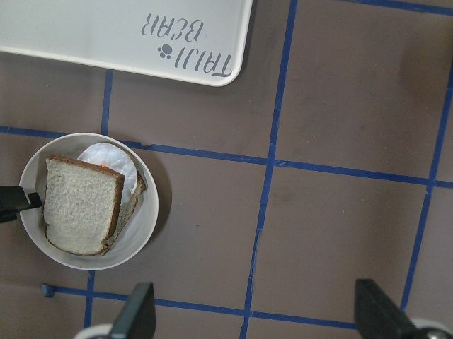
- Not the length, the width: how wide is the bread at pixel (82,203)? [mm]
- 106 millimetres
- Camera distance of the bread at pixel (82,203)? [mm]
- 459 millimetres
